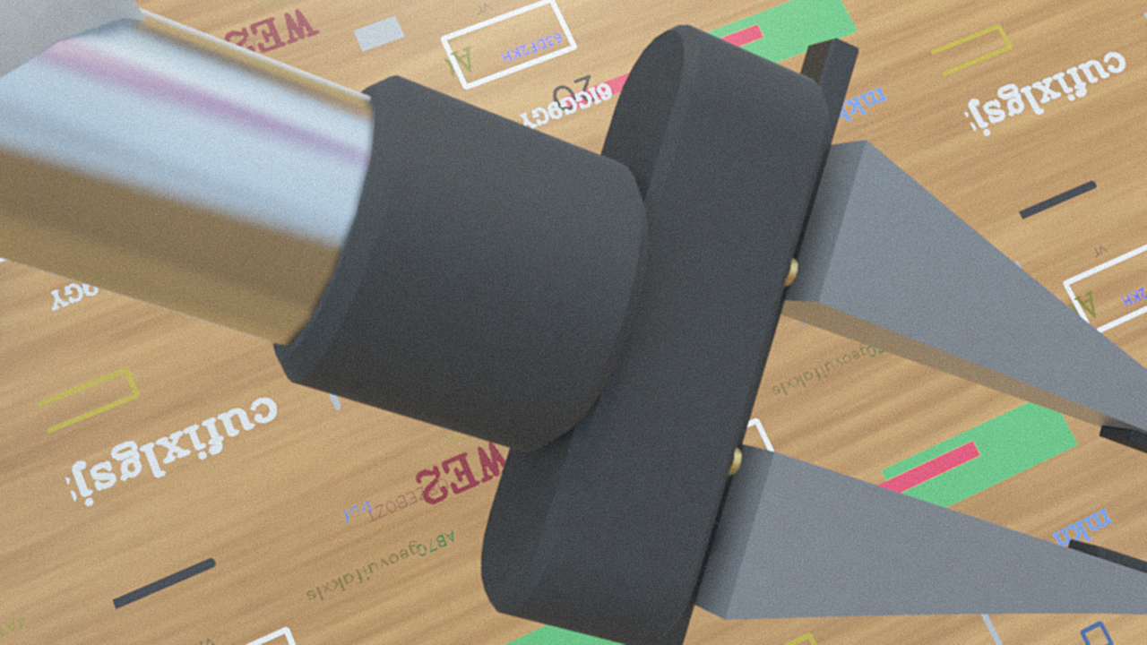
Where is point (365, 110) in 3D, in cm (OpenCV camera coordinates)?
(-3.2, -3.2, 21.9)

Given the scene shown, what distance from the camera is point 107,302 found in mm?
555

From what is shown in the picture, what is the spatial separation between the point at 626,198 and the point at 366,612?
343 mm

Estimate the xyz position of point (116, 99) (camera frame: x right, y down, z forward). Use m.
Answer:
(-0.063, -0.031, 0.199)

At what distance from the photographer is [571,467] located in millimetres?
233

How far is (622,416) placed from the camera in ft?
0.770

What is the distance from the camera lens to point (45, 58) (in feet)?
0.642

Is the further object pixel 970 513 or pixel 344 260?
pixel 970 513

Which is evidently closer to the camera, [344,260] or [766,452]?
[344,260]

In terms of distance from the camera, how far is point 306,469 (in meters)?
0.547

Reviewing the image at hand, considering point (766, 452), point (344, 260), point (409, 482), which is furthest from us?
point (409, 482)

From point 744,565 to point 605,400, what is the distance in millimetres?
38

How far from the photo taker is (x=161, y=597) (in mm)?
529

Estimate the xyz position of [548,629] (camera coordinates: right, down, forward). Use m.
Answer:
(-0.009, 0.115, 0.542)

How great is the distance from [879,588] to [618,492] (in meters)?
0.055

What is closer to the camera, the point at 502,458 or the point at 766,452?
the point at 766,452

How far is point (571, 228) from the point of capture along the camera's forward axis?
22.0 centimetres

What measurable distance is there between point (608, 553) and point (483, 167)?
2.60 inches

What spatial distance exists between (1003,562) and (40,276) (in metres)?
0.407

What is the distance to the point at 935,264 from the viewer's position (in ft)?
0.846

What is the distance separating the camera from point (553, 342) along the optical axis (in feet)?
0.720

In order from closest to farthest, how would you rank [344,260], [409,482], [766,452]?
[344,260] → [766,452] → [409,482]
